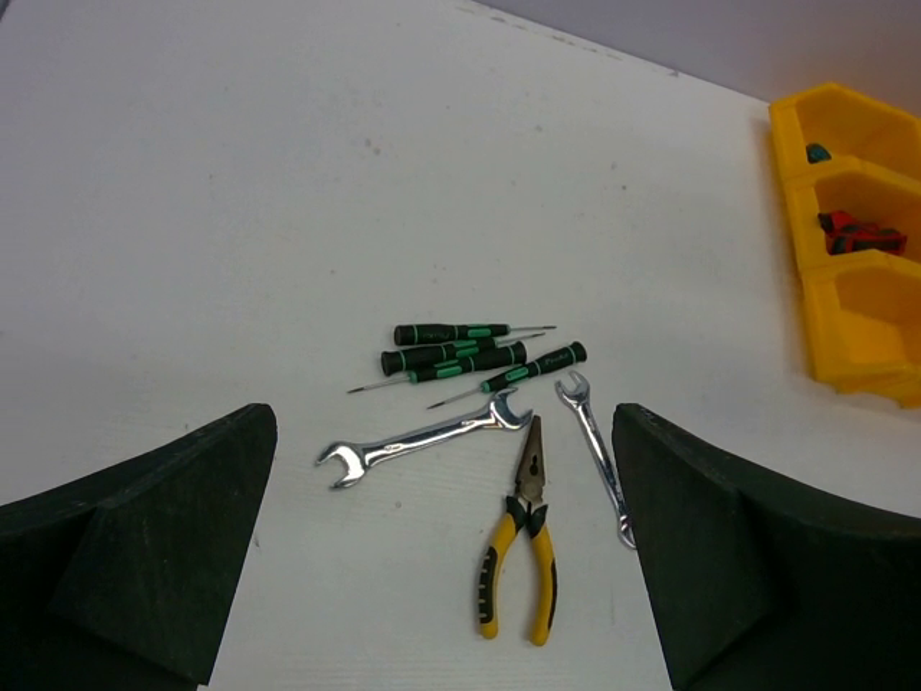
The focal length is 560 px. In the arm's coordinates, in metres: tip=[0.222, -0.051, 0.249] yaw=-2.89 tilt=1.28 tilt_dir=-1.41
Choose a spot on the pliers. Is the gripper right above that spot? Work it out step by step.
Pliers: at (525, 510)
Where the gripper would land: (344, 516)
Offset right in the image ≈ 0.132 m
Offset up in the image ≈ 0.006 m
Image right, in the arm's axes = (cos(yaw), sin(yaw)) = (cos(-2.89), sin(-2.89)) = (-0.969, -0.249)
Image up, in the arm's axes = (-sin(yaw), cos(yaw)) = (0.249, -0.969)
Move = offset right × image right + offset up × image up = 0.132 × (-0.969, -0.249) + 0.006 × (0.249, -0.969) = (-0.126, -0.039) m
Target = tip + move = (0.222, -0.051) + (-0.126, -0.039) = (0.096, -0.090) m
Distance to move = √((-0.126)² + (-0.039)²) = 0.132 m
Lined up (within 0.02 m)? 0.132 ≥ 0.02, so no
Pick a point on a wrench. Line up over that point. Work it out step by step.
Wrench: at (360, 457)
Where the gripper would land: (344, 516)
Offset right in the image ≈ 0.008 m
Offset up in the image ≈ 0.040 m
Image right, in the arm's axes = (cos(yaw), sin(yaw)) = (cos(-2.89), sin(-2.89)) = (-0.969, -0.249)
Image up, in the arm's axes = (-sin(yaw), cos(yaw)) = (0.249, -0.969)
Move = offset right × image right + offset up × image up = 0.008 × (-0.969, -0.249) + 0.040 × (0.249, -0.969) = (0.002, -0.041) m
Target = tip + move = (0.222, -0.051) + (0.002, -0.041) = (0.224, -0.092) m
Distance to move = √(0.002² + (-0.041)²) = 0.041 m
Already lined up (within 0.02 m)? 0.041 ≥ 0.02, so no
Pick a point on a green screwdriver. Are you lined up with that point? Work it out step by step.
Green screwdriver: at (573, 353)
Where the gripper would land: (344, 516)
Offset right in the image ≈ 0.179 m
Offset up in the image ≈ 0.136 m
Image right, in the arm's axes = (cos(yaw), sin(yaw)) = (cos(-2.89), sin(-2.89)) = (-0.969, -0.249)
Image up, in the arm's axes = (-sin(yaw), cos(yaw)) = (0.249, -0.969)
Move = offset right × image right + offset up × image up = 0.179 × (-0.969, -0.249) + 0.136 × (0.249, -0.969) = (-0.140, -0.176) m
Target = tip + move = (0.222, -0.051) + (-0.140, -0.176) = (0.082, -0.227) m
Distance to move = √((-0.140)² + (-0.176)²) = 0.225 m
Lined up (within 0.02 m)? 0.225 ≥ 0.02, so no
